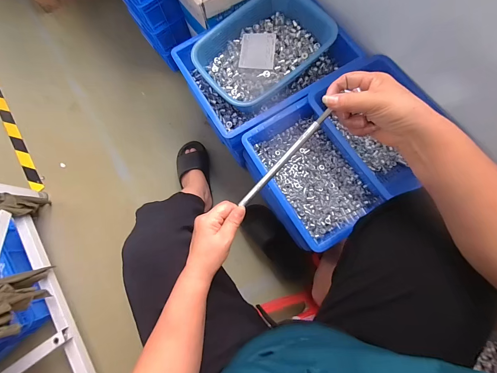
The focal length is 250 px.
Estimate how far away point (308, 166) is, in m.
0.567
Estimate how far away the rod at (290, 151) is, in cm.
36.7
